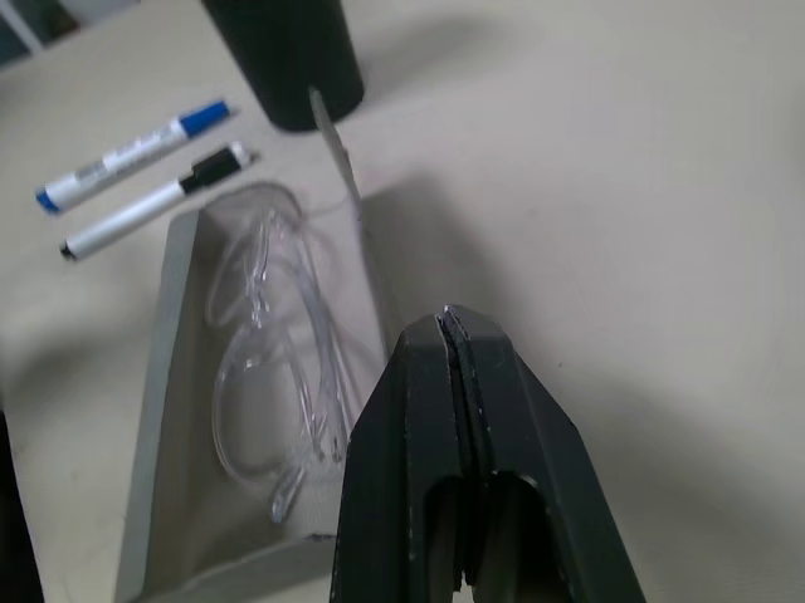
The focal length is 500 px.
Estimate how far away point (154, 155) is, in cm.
31.6
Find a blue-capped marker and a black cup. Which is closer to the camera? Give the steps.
Blue-capped marker: pixel (59, 195), depth ≈ 30.2 cm
Black cup: pixel (289, 44), depth ≈ 24.8 cm
Comparison: 24.8 < 30.2
Closer to the camera: black cup
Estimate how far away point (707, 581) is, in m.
0.11
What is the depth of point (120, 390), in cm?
19.5
